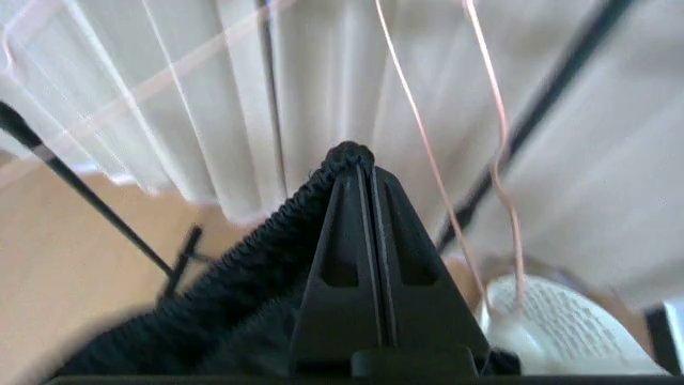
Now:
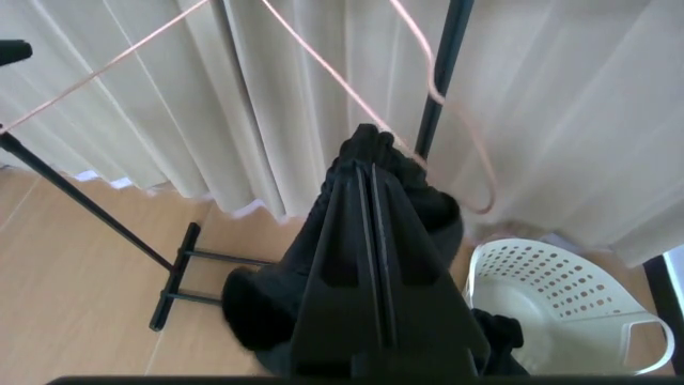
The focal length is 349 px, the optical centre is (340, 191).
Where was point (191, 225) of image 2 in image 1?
[194, 228]
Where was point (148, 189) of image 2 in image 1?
[150, 187]
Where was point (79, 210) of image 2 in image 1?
[77, 201]
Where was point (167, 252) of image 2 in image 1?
[165, 254]
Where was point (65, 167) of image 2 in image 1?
[65, 155]
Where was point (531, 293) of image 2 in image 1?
[537, 334]
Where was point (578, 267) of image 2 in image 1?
[585, 310]
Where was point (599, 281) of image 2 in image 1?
[605, 326]
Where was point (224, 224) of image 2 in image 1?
[228, 230]
